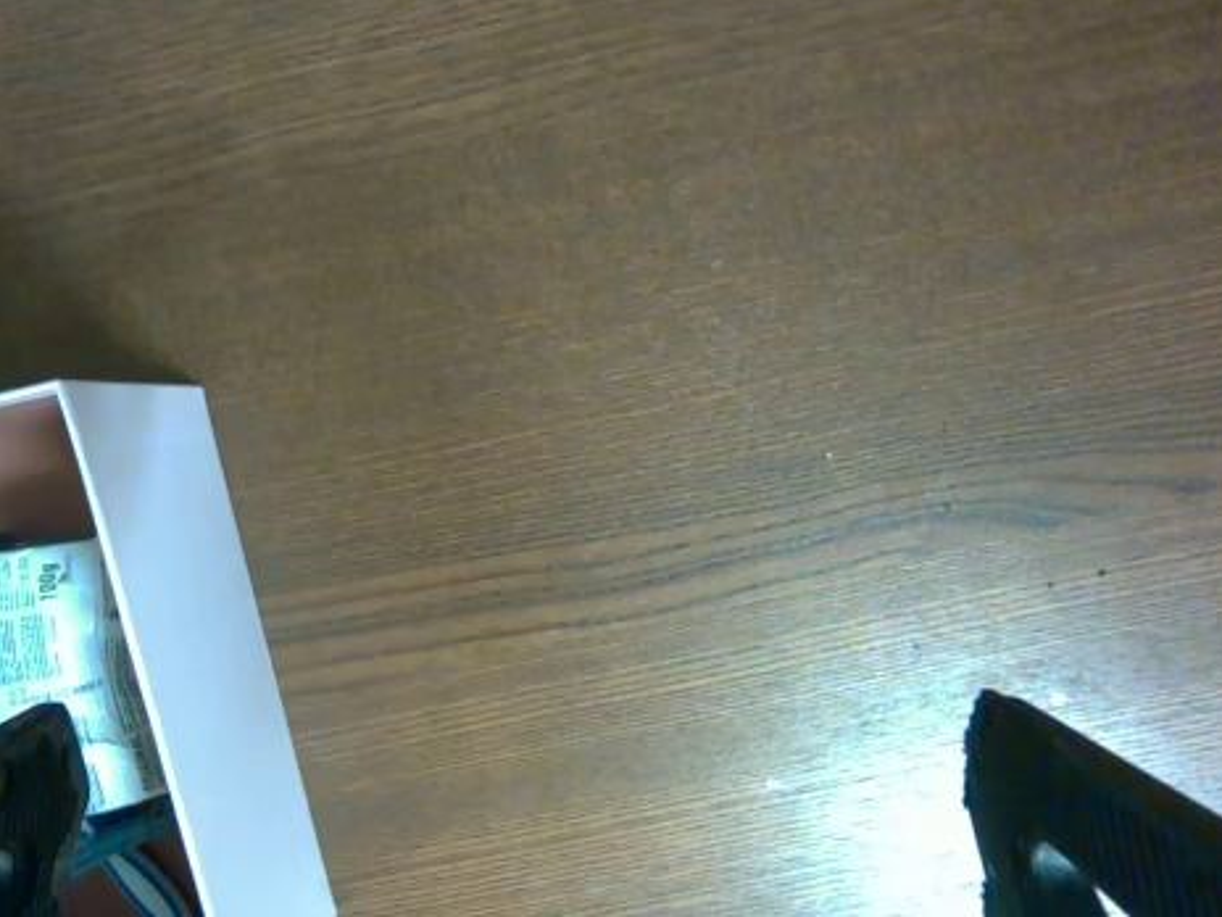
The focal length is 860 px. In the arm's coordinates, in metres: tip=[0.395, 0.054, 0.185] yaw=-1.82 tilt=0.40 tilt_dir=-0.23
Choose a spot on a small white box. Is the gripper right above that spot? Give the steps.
Small white box: at (135, 428)
Spot straight below the gripper: (500, 525)
Error right in the picture ≈ -0.097 m
Error up in the picture ≈ 0.033 m
Picture right, in the arm's axes = (cos(yaw), sin(yaw)) = (cos(-1.82), sin(-1.82)) = (-0.247, -0.969)
Picture up, in the arm's axes = (-sin(yaw), cos(yaw)) = (0.969, -0.247)
Move = error right × picture right + error up × picture up = -0.097 × (-0.247, -0.969) + 0.033 × (0.969, -0.247) = (0.056, 0.086) m
Goal = tip + move = (0.395, 0.054) + (0.056, 0.086) = (0.451, 0.140) m
Length of the move = √(0.056² + 0.086²) = 0.103 m
Lined up (within 0.02 m)? 0.103 ≥ 0.02, so no
